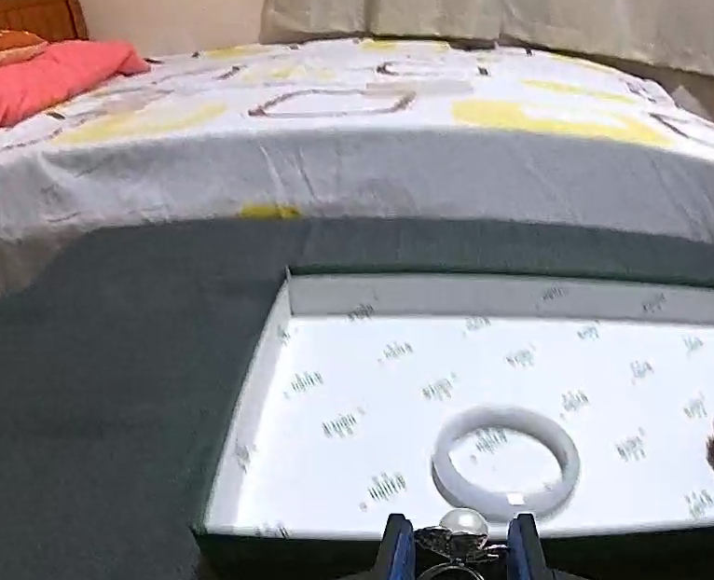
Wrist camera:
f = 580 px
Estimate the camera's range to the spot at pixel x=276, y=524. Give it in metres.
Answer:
The camera is 0.232 m from the spot at pixel x=276, y=524.
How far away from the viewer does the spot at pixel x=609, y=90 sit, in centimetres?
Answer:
105.2 cm.
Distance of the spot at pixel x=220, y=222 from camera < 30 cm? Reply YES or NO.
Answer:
NO.
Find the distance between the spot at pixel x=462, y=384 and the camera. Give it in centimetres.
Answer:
It's about 31.1 cm away.
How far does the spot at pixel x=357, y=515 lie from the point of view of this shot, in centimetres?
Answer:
Approximately 23.5 cm.
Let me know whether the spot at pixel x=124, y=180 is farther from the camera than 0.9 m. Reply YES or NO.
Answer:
NO.
